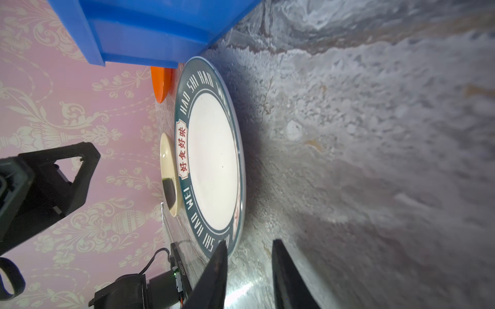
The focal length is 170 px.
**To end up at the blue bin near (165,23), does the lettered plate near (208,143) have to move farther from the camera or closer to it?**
closer

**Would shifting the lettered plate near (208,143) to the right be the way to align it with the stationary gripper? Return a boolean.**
true

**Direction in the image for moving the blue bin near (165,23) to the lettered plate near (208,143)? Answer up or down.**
down

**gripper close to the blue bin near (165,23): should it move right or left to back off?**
right

